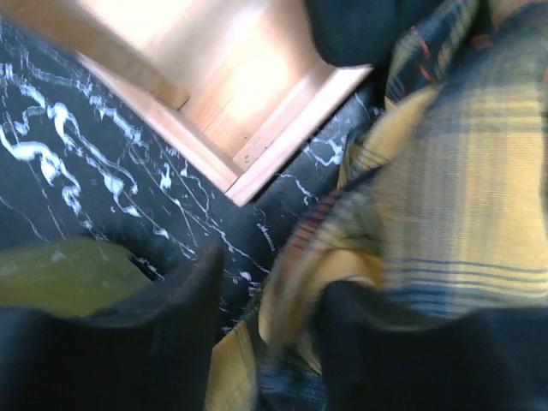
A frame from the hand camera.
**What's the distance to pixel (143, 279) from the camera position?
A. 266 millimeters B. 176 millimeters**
A

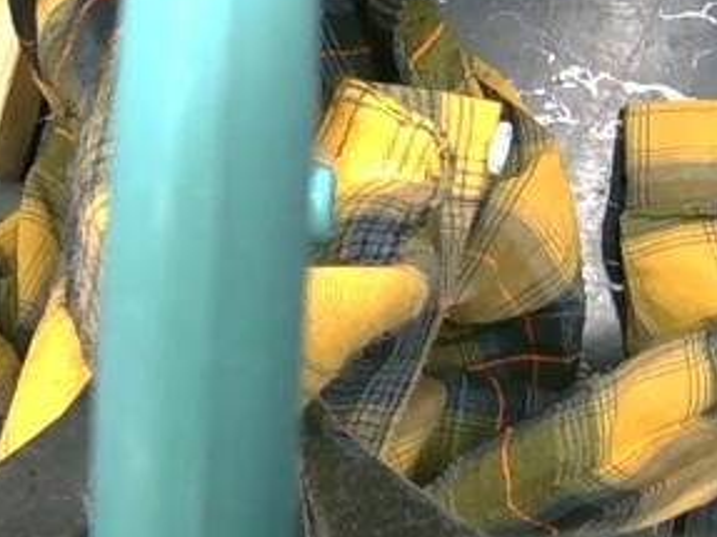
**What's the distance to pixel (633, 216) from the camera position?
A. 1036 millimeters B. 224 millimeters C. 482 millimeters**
C

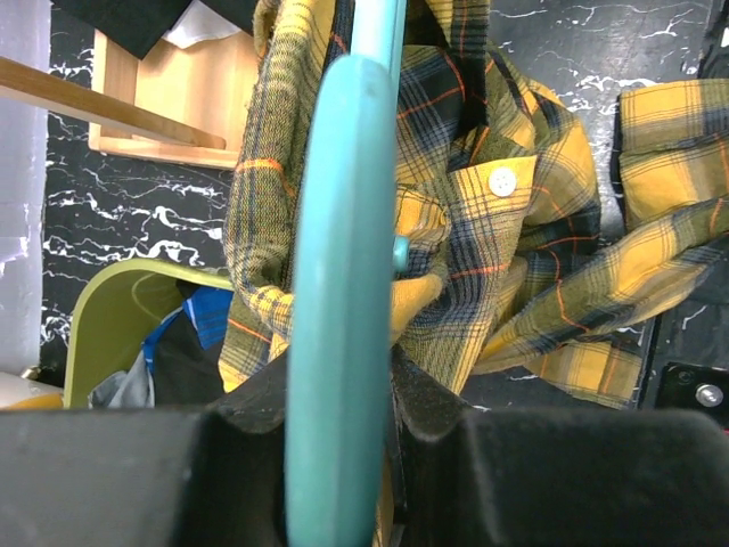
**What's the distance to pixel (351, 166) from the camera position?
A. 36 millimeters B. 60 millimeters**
B

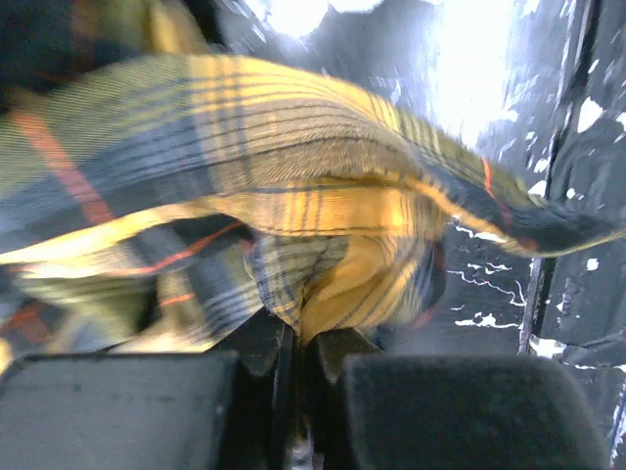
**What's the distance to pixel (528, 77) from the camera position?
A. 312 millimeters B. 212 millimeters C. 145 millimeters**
B

